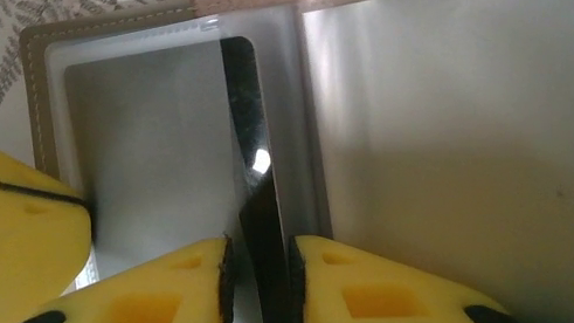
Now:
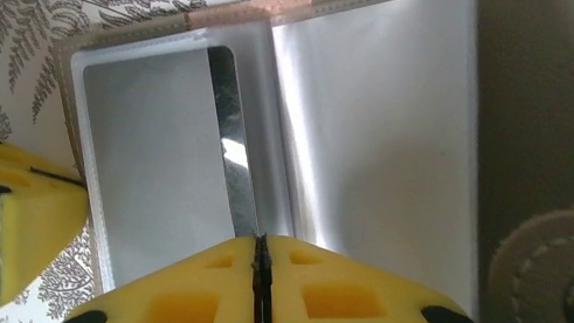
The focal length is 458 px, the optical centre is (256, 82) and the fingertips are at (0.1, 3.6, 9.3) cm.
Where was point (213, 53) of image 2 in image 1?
[227, 45]
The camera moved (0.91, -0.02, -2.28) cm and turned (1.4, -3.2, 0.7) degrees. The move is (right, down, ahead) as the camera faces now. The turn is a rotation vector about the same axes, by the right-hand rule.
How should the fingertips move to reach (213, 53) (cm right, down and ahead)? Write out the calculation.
Same point in image 1: (227, 45)
Lens distortion: small
Without the rotation = (227, 45) rotated by (-1.4, 3.2, -0.7) degrees = (252, 57)
Disparity in x = 252 - 213 = 39 px
Pixels from centre = 252 - 256 = -4 px
Depth = (focal length × move right - pixels from centre × move ahead) / disparity = (458 × 0.91 - (-4) × (-2.28)) / 39 = (416.78 - 9.12) / 39 = 407.66 / 39 = 10.5 cm
Right of the camera = (x - centre x) × depth / focal length = (213 - 256) × 10.5 / 458 = -1.0 cm
Down from the camera = (y - centre y) × depth / focal length = (53 - 82) × 10.5 / 458 = -0.7 cm
Offset = (right, down, depth) - fingertips = (-1.0, -0.7, 10.5) - (0.1, 3.6, 9.3) = (-1.1, -4.3, 1.2) cm
Between the fingers? no
